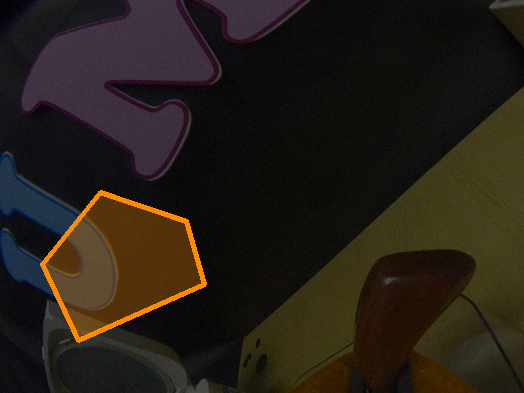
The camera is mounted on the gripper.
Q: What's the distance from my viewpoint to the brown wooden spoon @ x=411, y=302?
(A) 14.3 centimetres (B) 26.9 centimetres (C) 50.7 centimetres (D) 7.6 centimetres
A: D
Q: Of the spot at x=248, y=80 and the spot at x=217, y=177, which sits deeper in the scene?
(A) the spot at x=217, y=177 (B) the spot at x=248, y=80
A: A
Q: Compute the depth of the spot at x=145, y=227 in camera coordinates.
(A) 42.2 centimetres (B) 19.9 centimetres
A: A
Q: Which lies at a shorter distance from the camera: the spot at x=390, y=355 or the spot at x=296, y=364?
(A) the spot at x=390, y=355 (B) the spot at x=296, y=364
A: A
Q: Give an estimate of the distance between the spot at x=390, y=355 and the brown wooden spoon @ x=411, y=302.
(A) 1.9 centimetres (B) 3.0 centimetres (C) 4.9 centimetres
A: B
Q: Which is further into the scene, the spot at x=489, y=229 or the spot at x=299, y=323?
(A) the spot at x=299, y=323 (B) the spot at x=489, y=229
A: A
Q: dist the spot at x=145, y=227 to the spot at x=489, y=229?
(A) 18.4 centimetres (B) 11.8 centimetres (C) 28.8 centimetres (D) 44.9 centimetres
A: D
